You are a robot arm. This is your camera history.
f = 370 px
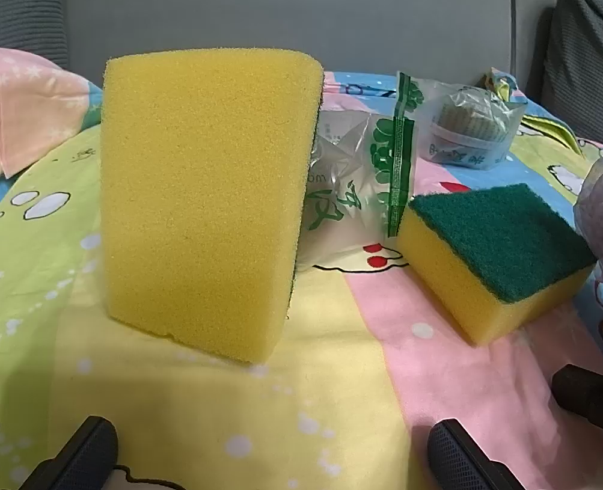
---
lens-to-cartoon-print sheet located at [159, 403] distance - 10cm
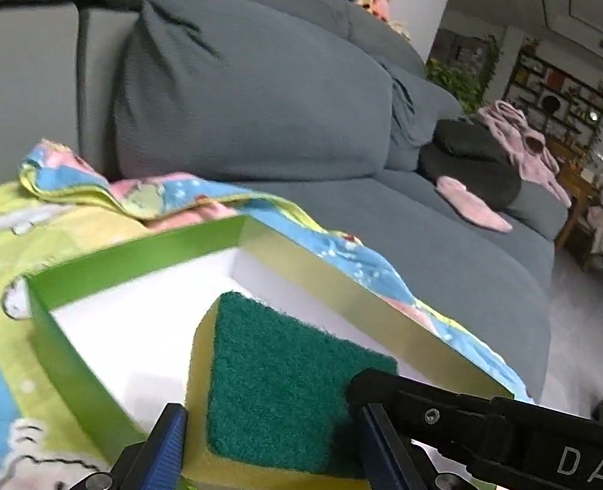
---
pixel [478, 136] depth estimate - 127cm
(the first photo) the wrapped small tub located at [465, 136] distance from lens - 24cm
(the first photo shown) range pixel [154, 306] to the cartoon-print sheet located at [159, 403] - 3cm
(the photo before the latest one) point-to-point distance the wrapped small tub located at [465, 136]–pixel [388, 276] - 15cm
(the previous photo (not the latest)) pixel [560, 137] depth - 43cm
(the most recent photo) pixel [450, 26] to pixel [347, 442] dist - 497cm
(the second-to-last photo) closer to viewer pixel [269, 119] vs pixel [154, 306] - Pixel [269, 119]
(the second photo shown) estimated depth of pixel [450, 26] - 375cm
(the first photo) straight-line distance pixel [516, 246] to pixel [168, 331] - 14cm
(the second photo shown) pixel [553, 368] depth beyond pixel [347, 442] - 129cm
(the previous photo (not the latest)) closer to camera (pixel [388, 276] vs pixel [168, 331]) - Pixel [168, 331]
